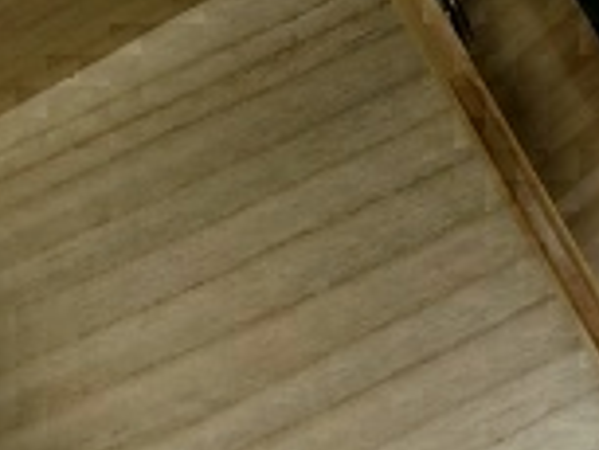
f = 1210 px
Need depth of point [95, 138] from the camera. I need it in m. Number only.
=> 0.468
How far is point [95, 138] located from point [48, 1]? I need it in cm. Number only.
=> 6.5
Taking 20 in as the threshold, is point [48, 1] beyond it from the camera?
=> no
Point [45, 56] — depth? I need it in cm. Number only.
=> 45.1
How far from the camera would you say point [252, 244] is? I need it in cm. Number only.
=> 45.1
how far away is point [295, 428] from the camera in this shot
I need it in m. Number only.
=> 0.442
